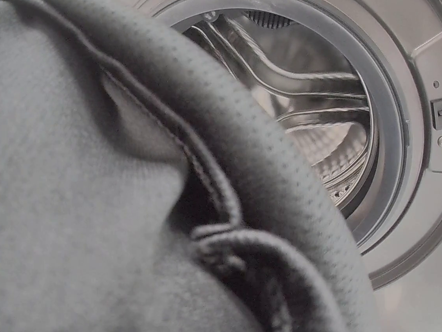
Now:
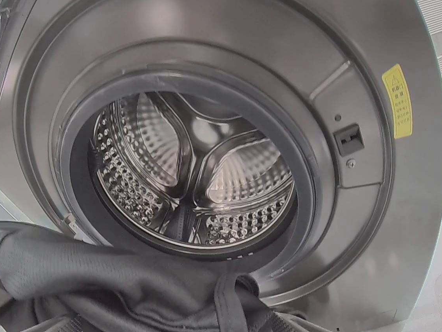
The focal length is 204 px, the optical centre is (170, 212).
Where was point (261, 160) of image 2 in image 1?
[319, 147]
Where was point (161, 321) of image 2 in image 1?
moved
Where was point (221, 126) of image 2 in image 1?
[282, 99]
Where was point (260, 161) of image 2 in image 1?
[318, 147]
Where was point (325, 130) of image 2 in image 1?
[422, 95]
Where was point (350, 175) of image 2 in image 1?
[437, 155]
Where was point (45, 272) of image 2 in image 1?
moved
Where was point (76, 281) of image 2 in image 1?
moved
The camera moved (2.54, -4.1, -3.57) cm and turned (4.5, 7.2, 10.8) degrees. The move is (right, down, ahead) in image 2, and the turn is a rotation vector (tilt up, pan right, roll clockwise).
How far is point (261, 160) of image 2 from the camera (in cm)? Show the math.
In image 1: (319, 147)
Lens distortion: too large to triangulate
Depth by eye ≈ 45.9 cm
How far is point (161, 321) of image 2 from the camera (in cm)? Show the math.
In image 1: it moved, so can't triangulate
Depth by eye ≈ 8.9 cm
